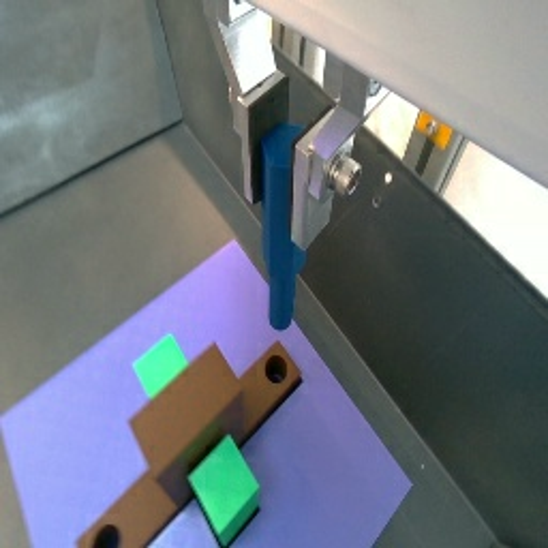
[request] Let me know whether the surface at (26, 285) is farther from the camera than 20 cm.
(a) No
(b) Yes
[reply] (b) Yes
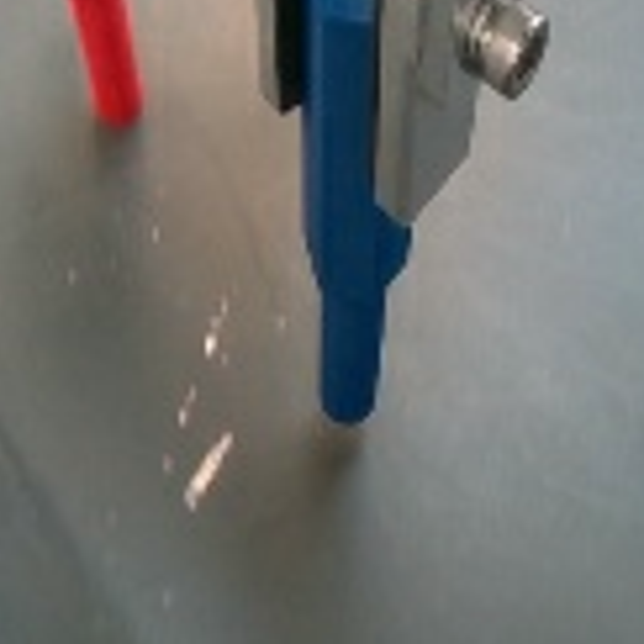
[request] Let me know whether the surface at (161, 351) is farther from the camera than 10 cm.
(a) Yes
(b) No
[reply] (a) Yes
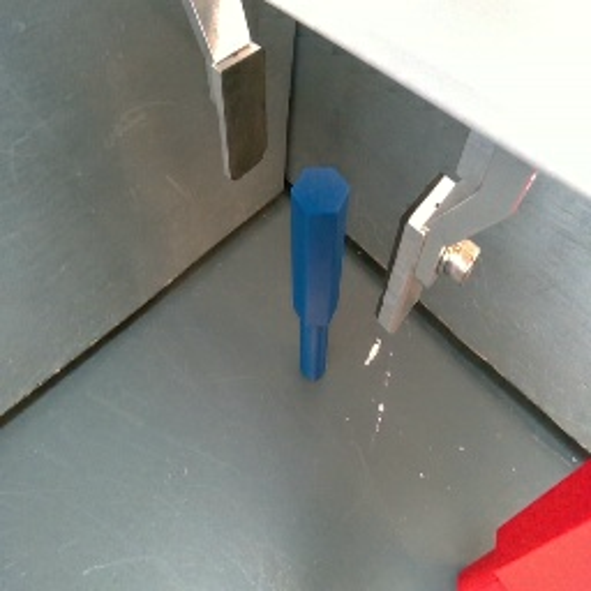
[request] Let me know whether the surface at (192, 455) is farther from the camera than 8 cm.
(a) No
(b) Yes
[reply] (b) Yes
